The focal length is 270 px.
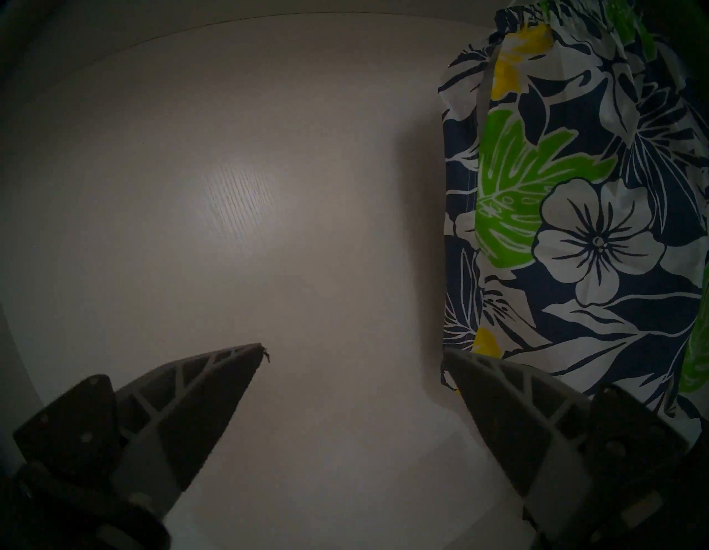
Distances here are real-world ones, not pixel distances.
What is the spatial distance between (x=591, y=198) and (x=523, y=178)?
6.5 centimetres

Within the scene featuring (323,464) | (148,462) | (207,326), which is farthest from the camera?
(323,464)

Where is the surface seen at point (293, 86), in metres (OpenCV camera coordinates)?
(-0.071, -0.227, 0.303)

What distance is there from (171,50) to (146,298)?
0.927 feet

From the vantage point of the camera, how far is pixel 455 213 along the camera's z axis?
0.929ft

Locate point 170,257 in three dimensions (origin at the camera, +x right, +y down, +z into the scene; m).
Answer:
(-0.187, -0.017, 0.261)

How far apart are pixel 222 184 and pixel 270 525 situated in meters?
0.435

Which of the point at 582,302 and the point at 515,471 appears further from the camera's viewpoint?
the point at 582,302

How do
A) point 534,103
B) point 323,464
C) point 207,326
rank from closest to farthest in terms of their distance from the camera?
point 534,103, point 207,326, point 323,464

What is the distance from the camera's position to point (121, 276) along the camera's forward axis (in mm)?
242

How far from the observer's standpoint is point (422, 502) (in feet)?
1.315

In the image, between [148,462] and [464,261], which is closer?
[148,462]

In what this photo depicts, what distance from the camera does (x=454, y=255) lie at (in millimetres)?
297

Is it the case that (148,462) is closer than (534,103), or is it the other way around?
(148,462)

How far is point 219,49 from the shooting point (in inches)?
10.54

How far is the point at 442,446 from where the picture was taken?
1.347ft

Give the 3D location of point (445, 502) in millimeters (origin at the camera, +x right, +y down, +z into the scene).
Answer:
(168, 413, 421)

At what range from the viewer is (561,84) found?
193mm

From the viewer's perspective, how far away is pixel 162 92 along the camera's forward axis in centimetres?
24.8

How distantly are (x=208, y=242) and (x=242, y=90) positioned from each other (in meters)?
0.179

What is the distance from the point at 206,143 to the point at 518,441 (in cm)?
34.3

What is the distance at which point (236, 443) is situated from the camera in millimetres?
289

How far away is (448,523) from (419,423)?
10.49 inches
